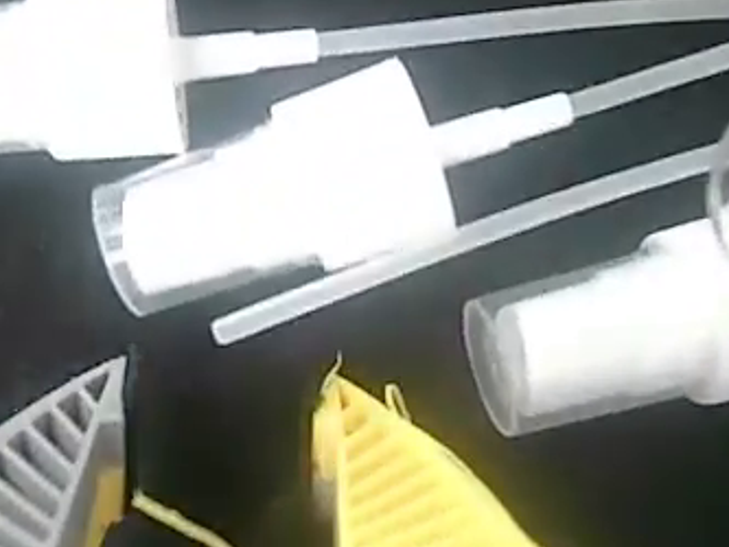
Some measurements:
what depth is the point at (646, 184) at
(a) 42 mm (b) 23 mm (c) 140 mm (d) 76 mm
c

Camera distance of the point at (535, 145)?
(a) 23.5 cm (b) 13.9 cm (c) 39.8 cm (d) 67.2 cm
b

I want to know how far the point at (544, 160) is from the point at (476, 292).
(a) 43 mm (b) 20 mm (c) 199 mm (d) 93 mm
b

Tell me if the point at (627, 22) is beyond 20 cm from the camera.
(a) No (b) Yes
a

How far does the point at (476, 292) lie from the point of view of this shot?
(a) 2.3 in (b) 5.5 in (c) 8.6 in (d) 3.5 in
b

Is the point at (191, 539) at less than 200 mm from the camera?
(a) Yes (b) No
a

